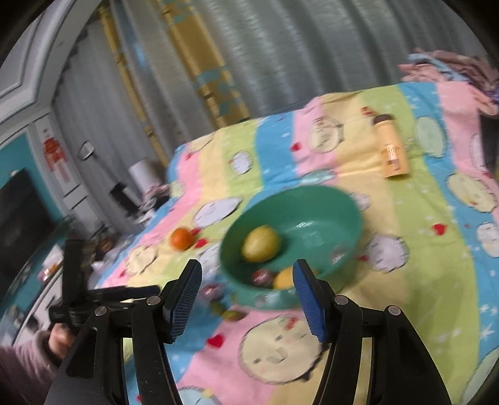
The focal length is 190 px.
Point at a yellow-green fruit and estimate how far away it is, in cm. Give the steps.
Pixel: (262, 242)
Edges: (246, 260), (275, 231)
Span in pixels = √((275 − 246)² + (260 − 231)²) = 41 px
Real span ≈ 6.7 cm
Distance from the camera = focal length × real span ÷ span in pixels = 190 × 6.7 ÷ 41 = 31.0 cm
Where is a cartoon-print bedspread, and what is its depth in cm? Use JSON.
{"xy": [234, 359], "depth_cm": 18.8}
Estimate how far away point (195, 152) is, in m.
0.711
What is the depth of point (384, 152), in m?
0.323
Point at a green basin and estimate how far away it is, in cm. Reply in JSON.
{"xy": [317, 221], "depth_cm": 32.2}
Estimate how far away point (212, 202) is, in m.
0.642
